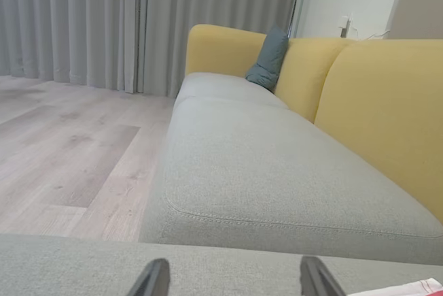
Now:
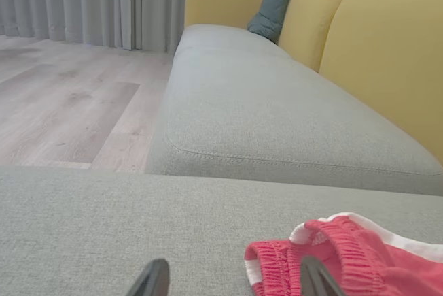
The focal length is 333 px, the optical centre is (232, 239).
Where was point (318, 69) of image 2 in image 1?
[314, 120]
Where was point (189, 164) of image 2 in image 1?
[186, 226]
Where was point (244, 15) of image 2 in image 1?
[242, 65]
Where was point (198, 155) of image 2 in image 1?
[196, 217]
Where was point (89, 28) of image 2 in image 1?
[93, 71]
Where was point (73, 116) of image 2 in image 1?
[71, 159]
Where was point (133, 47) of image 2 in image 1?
[135, 91]
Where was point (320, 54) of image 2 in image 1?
[316, 105]
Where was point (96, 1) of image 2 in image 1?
[101, 47]
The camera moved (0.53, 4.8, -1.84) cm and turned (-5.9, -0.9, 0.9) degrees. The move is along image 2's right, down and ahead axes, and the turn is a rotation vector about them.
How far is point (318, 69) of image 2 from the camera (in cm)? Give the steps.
In image 1: (314, 120)
Lens distortion: small
Without the rotation = (314, 120) rotated by (5.9, 0.9, -0.9) degrees = (321, 78)
Shift in y = 78 − 69 = 9 px, too small to triangulate
Depth ≈ 146.9 cm
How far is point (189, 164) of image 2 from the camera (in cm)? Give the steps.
In image 1: (186, 226)
Lens distortion: small
Without the rotation = (186, 226) rotated by (5.9, 0.9, -0.9) degrees = (190, 192)
Shift in y = 192 − 164 = 28 px
Pixels from centre = 192 − 239 = -47 px
Depth = (focal length × move down − pixels from centre × move ahead) ÷ shift = (333 × 4.8 − (-47) × (-1.84)) ÷ 28 = (1598.4 − 86.48) ÷ 28 = 1511.92 ÷ 28 = 54.0 cm
